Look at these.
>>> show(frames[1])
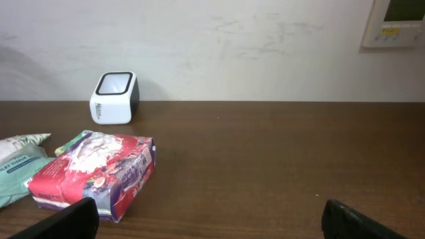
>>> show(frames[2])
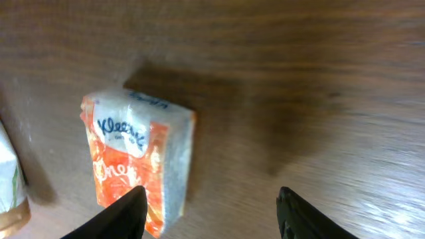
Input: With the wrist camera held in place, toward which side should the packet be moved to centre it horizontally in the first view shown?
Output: Right.
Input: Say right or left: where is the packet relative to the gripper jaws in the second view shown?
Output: Left.
